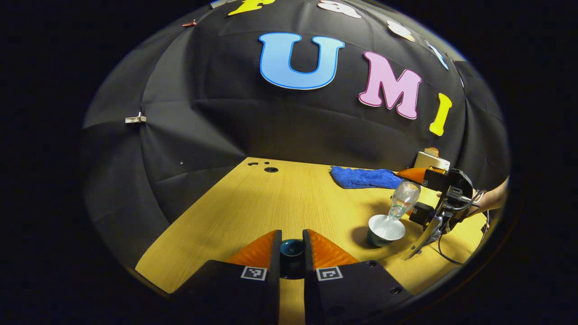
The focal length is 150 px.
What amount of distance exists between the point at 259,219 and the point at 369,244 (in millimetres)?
227

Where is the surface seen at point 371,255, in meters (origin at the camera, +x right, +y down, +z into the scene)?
(0.144, 0.176, 0.172)

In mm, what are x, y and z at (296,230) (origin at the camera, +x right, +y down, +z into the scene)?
(15, 140, 250)

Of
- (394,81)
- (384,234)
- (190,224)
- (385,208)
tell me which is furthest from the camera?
(394,81)

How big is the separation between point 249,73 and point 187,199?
0.655m

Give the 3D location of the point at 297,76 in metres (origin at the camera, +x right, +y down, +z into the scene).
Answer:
(0.033, -0.367, 0.429)

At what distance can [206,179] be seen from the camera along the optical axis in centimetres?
59.5

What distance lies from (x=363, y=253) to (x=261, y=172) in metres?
0.443

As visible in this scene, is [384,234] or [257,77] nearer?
[384,234]

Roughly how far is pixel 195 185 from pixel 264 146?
1.263 ft

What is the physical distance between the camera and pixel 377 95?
1.441 feet

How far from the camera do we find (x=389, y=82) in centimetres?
39.3

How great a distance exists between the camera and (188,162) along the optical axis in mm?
537

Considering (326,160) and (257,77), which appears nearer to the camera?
(257,77)

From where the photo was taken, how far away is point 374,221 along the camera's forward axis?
0.704ft

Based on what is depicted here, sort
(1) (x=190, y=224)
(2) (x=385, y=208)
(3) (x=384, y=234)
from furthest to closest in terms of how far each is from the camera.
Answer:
(2) (x=385, y=208)
(1) (x=190, y=224)
(3) (x=384, y=234)

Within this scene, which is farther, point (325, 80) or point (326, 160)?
point (326, 160)

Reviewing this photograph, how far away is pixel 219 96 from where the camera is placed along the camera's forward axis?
1.559ft

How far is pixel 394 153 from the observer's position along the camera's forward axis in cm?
58.0

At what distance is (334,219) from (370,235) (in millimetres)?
103

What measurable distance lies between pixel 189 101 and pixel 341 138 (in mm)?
682

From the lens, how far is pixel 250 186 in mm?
414

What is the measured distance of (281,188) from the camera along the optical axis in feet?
1.381
